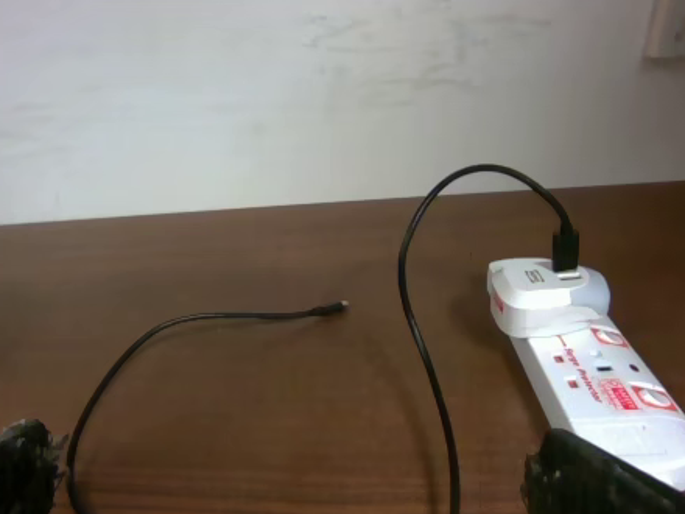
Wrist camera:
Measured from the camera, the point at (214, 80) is 56.2 centimeters away.
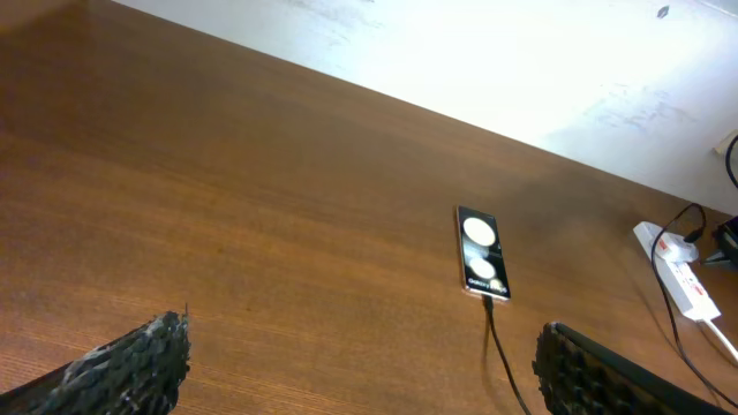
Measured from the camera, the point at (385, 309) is 45.8 centimeters away.
